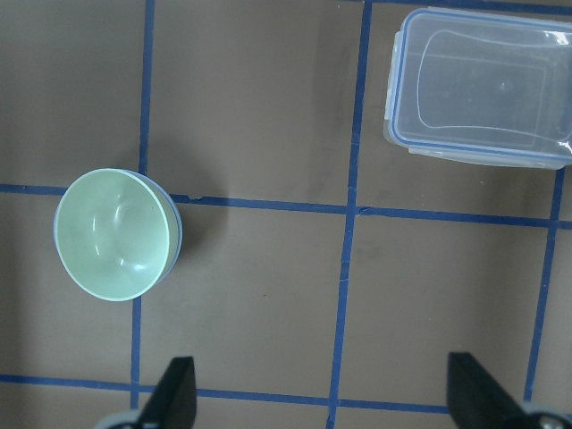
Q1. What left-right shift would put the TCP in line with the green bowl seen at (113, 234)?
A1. Left 21.7 centimetres.

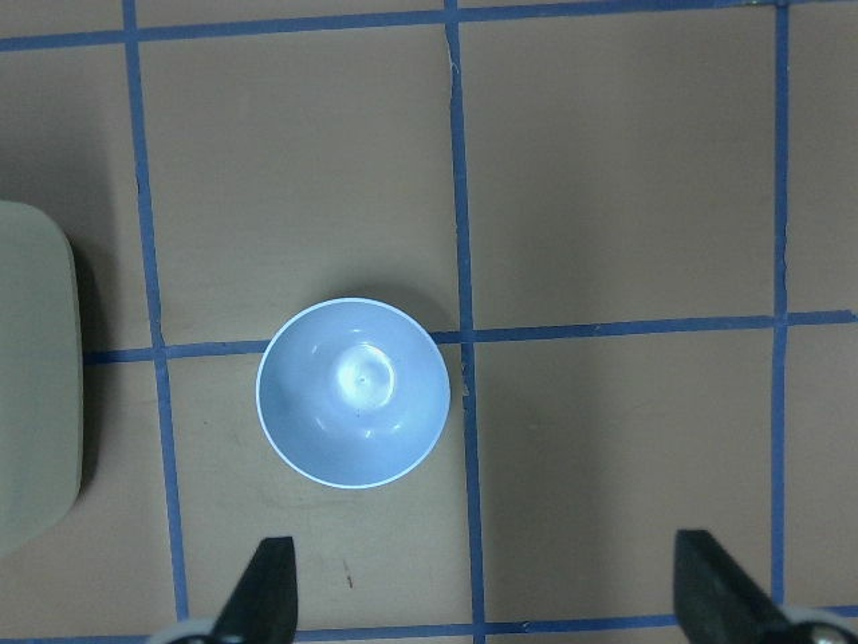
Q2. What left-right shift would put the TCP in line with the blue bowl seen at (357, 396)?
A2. Left 7.4 centimetres.

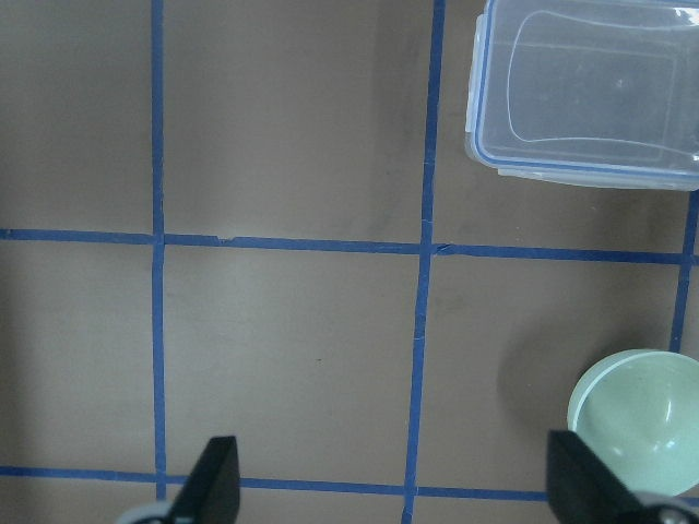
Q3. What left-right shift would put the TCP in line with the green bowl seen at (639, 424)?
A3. Right 25.9 centimetres.

